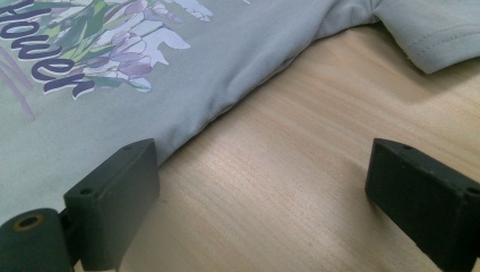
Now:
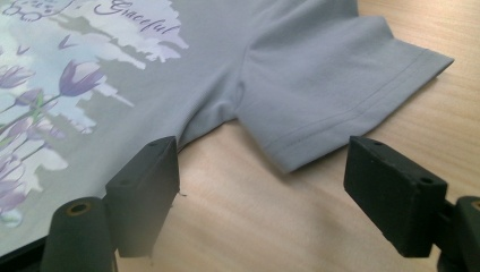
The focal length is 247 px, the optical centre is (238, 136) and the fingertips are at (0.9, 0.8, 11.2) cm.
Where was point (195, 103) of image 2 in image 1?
[325, 2]
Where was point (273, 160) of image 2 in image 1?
[419, 57]
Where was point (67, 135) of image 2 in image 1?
[184, 20]
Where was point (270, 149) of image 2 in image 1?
[420, 44]
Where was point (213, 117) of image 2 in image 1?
[344, 17]
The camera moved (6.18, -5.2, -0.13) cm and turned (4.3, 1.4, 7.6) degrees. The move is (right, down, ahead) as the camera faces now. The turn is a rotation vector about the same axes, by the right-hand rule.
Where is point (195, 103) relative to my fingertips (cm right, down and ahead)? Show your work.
In image 1: (325, 2)
Lens distortion: small
With the camera's turn undone = (325, 2) rotated by (-4.3, -1.4, -7.6) degrees = (299, 17)
Disparity in x = 299 − 195 = 104 px
Pixels from centre = 299 − 238 = 61 px
Depth = (focal length × move right − pixels from centre × move ahead) / disparity = (247 × 6.18 − 61 × (-0.13)) / 104 = (1526.46 − (-7.93)) / 104 = 1534.39 / 104 = 14.8 cm
Right of the camera = (x − centre x) × depth / focal length = (195 − 238) × 14.8 / 247 = -2.6 cm
Down from the camera = (y − centre y) × depth / focal length = (103 − 136) × 14.8 / 247 = -2.0 cm
From the fingertips = (right, down, depth) − fingertips = (-2.6, -2.0, 14.8) − (0.9, 0.8, 11.2) = (-3.5, -2.8, 3.6) cm
Between the fingers? no
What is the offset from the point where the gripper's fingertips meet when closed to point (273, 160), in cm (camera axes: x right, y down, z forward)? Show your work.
In image 1: (419, 57)
Lens distortion: small
With the camera's turn undone = (419, 57) rotated by (-4.3, -1.4, -7.6) degrees = (395, 56)
Disparity in x = 395 − 273 = 122 px
Pixels from centre = 395 − 238 = 157 px
Depth = (focal length × move right − pixels from centre × move ahead) / disparity = (247 × 6.18 − 157 × (-0.13)) / 122 = (1526.46 − (-20.41)) / 122 = 1546.87 / 122 = 12.7 cm
Right of the camera = (x − centre x) × depth / focal length = (273 − 238) × 12.7 / 247 = 1.8 cm
Down from the camera = (y − centre y) × depth / focal length = (160 − 136) × 12.7 / 247 = 1.2 cm
From the fingertips = (right, down, depth) − fingertips = (1.8, 1.2, 12.7) − (0.9, 0.8, 11.2) = (0.9, 0.4, 1.5) cm
Between the fingers? maybe
